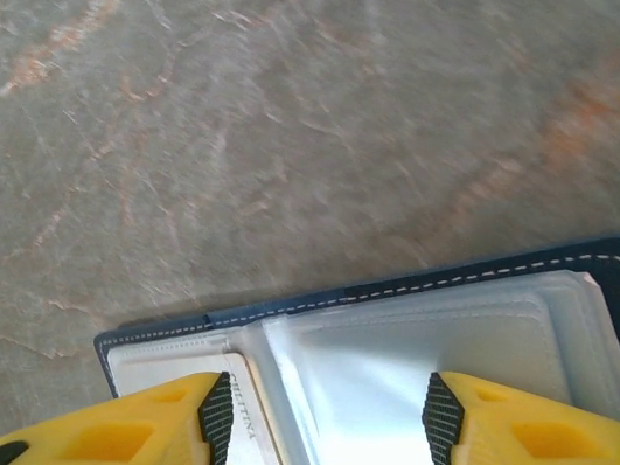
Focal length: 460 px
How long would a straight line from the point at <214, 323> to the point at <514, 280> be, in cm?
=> My estimate is 8.1 cm.
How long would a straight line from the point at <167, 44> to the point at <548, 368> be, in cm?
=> My estimate is 11.6 cm.
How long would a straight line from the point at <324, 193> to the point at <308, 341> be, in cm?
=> My estimate is 3.7 cm.
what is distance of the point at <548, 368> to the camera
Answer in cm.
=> Roughly 8.4 cm from the viewpoint.
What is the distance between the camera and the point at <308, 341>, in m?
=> 0.113 m.
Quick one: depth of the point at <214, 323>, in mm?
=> 130 mm.
